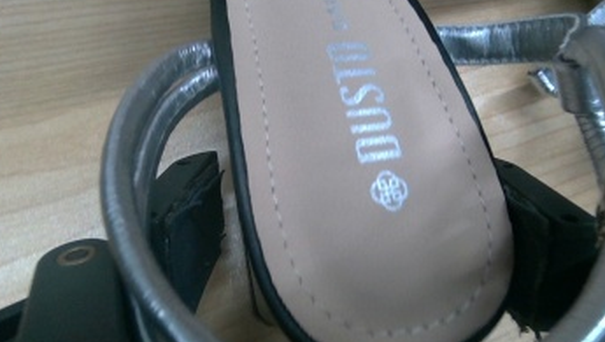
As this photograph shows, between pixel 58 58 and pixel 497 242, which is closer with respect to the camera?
pixel 497 242

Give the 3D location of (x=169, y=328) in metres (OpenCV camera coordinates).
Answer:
(-0.020, 0.023, 0.056)

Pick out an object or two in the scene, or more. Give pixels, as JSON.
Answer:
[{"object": "ankle strap", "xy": [134, 202]}]

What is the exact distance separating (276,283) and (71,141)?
0.083 meters

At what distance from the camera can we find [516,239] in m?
0.078

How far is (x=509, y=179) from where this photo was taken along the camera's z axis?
3.40 inches

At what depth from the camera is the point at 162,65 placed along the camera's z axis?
9.3 cm

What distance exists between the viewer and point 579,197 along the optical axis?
139 millimetres

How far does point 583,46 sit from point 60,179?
0.134 m

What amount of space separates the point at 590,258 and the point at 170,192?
0.280 feet

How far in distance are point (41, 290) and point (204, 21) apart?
0.101m

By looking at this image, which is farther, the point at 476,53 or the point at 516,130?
the point at 516,130

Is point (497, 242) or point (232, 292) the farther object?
point (232, 292)

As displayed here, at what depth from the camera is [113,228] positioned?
0.068 m

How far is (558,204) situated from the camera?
0.077 metres

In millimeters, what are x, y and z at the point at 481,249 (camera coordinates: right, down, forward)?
(35, 16, 73)

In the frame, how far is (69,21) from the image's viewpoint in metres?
0.127

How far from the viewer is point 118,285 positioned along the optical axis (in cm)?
6.7
